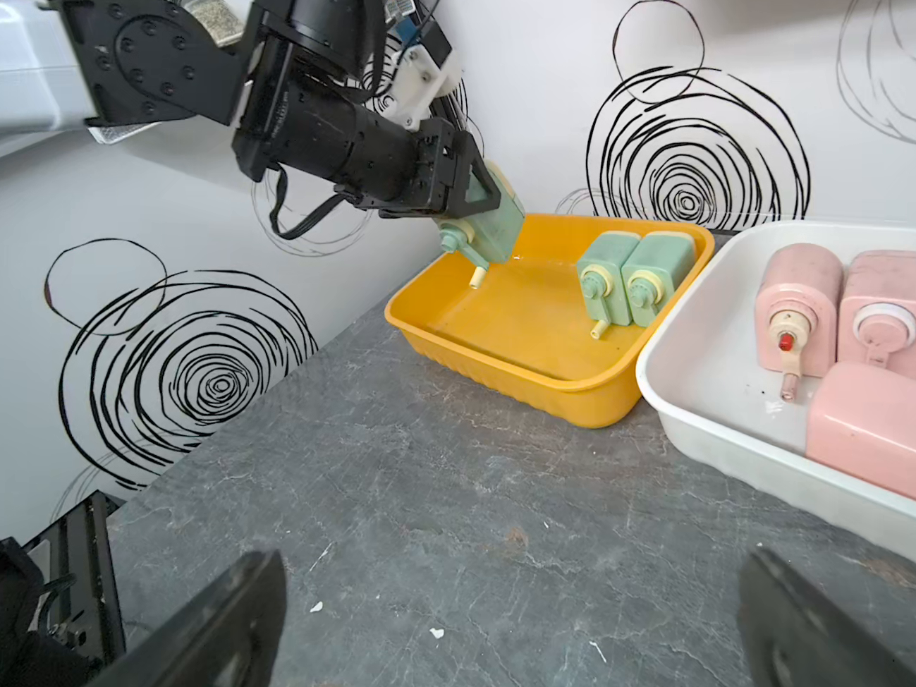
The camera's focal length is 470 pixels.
The off-center distance of the pale green sharpener seen at 601,263 from the gripper centerline is 3.6 inches to the right.
Measured from the camera, the pale green sharpener seen at 601,263 is 19.3 inches away.
